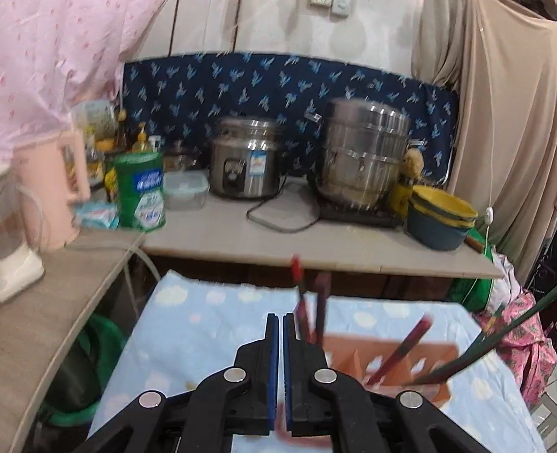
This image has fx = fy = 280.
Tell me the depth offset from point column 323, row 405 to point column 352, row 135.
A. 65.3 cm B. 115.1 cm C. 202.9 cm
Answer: A
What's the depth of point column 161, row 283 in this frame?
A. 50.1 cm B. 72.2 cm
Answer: A
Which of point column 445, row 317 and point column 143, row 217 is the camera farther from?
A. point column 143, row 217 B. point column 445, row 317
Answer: A
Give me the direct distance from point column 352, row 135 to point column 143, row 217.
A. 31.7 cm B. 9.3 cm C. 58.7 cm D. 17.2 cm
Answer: C
